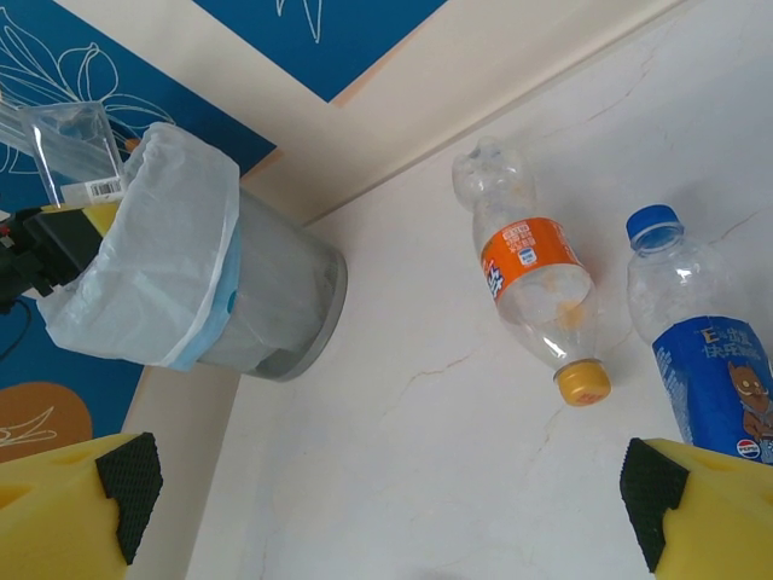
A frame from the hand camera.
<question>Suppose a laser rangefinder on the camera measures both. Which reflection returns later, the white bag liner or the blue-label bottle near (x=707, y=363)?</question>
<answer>The white bag liner</answer>
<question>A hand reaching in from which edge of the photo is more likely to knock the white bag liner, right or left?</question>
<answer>Left</answer>
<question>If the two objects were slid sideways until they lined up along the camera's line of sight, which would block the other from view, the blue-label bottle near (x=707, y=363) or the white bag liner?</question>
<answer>The blue-label bottle</answer>
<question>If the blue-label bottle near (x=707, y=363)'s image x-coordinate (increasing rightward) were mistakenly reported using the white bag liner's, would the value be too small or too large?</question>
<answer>Too small</answer>
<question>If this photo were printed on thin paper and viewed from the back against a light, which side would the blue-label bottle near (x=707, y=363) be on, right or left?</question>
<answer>Left</answer>
